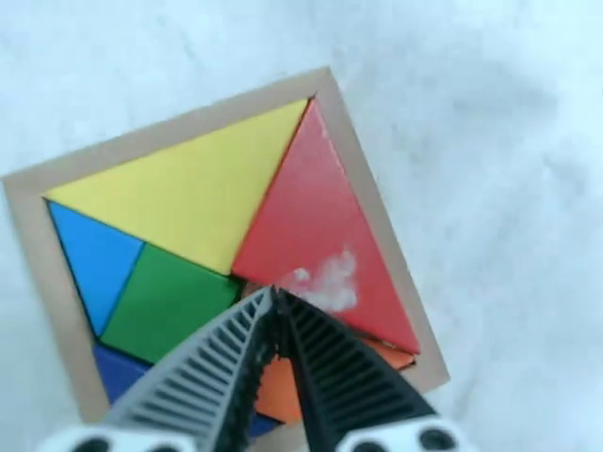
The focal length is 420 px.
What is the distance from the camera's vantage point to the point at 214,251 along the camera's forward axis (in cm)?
15.0

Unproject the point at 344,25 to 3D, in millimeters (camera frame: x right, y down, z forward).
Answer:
(17, -78, 167)

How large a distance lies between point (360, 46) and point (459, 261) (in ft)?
0.300

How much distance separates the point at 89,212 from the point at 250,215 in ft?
0.181

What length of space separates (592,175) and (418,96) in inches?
2.96

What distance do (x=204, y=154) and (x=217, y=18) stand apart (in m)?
0.055

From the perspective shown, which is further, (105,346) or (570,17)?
(570,17)

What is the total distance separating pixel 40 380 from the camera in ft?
0.491

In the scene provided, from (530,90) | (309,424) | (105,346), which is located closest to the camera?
(309,424)

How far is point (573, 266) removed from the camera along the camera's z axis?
0.165m

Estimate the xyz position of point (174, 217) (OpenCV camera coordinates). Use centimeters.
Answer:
(-4.5, -0.3, 15.0)

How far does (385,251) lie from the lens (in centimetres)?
15.4

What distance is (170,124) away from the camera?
0.501 feet

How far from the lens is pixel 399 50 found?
16.7 centimetres

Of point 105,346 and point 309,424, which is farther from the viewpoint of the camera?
point 105,346

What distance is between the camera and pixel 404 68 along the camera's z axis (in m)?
0.167

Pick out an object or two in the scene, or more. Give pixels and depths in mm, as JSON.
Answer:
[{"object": "blue triangle", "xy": [95, 259], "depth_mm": 147}, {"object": "square wooden tray", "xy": [189, 117], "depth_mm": 154}, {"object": "green square", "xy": [165, 301], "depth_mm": 148}, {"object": "red triangle", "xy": [316, 227], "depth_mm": 154}, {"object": "yellow triangle", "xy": [189, 193], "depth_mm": 151}]

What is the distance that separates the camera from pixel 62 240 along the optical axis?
0.147 meters
